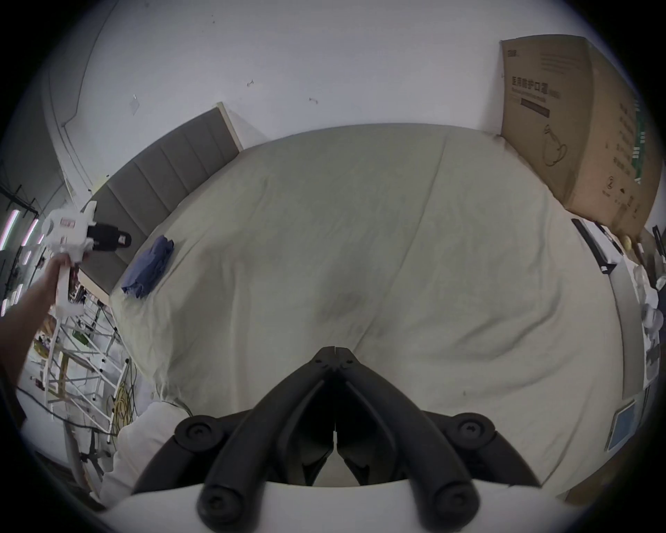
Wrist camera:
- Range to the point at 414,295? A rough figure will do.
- 23 cm
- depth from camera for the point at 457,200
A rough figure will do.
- 32 cm
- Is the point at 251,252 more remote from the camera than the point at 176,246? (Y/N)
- N
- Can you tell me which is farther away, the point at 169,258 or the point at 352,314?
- the point at 169,258
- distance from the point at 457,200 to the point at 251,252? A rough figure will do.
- 41 cm
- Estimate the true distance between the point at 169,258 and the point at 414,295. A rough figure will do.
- 62 cm
